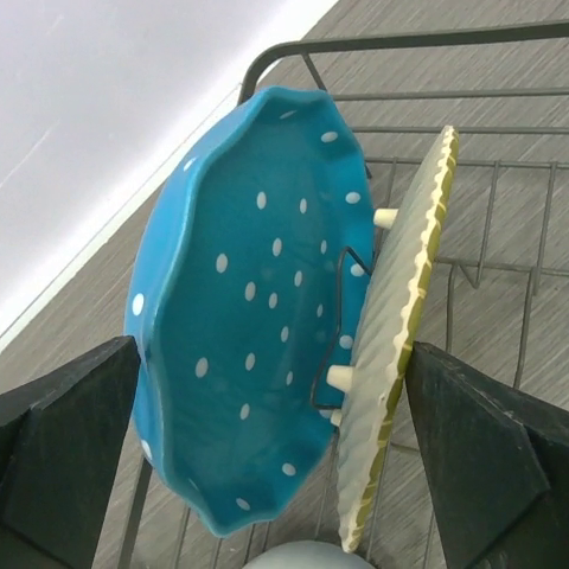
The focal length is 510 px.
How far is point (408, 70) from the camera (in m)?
0.361
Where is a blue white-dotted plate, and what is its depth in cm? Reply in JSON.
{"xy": [262, 210], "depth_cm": 22.6}
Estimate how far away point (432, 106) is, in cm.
34.7
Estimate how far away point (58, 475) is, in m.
0.096
